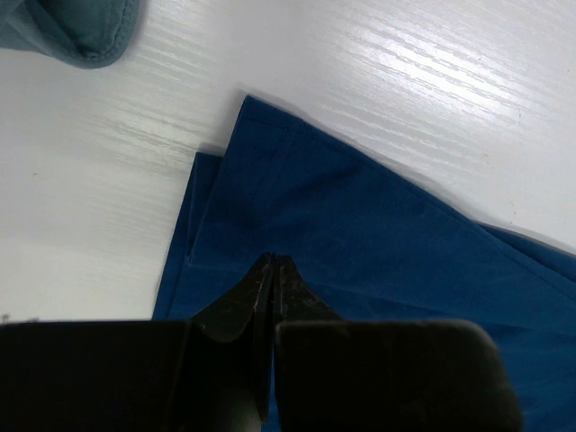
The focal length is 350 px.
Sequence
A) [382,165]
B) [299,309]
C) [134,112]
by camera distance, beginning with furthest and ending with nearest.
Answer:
[382,165]
[134,112]
[299,309]

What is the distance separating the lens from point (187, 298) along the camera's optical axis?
204mm

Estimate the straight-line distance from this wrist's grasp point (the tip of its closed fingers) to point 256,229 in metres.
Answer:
0.032

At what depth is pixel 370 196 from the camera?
175 millimetres

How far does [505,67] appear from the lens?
0.151 m

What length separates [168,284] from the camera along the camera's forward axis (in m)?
0.197

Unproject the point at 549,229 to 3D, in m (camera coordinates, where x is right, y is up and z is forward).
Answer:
(0.153, -0.005, 0.206)

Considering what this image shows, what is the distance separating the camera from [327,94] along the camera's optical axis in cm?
15.0

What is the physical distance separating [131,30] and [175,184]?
0.066 m

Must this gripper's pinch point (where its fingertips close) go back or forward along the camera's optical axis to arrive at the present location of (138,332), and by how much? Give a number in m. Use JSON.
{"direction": "back", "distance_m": 0.112}

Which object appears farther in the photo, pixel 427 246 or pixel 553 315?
pixel 553 315

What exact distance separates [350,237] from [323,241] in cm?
1.5

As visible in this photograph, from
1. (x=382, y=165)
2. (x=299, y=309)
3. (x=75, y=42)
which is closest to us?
(x=299, y=309)

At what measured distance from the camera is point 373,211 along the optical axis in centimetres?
17.9

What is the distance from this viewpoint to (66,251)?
0.179 meters

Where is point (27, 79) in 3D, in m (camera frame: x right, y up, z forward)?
(-0.102, 0.055, 0.134)

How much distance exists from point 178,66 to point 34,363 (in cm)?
13.1

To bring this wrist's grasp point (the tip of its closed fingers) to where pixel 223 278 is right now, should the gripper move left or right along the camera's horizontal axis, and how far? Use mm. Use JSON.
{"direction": "left", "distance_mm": 32}

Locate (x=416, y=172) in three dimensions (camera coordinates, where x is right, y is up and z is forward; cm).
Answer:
(6.3, 2.4, 17.5)

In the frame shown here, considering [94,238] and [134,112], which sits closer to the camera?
[134,112]

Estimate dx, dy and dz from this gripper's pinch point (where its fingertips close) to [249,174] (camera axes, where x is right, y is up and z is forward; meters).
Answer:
(-0.013, 0.038, 0.013)

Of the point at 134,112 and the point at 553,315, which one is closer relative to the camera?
the point at 134,112

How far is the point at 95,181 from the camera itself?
0.160m

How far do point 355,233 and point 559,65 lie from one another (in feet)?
0.386

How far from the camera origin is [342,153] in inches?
6.38

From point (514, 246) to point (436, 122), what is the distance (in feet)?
0.314
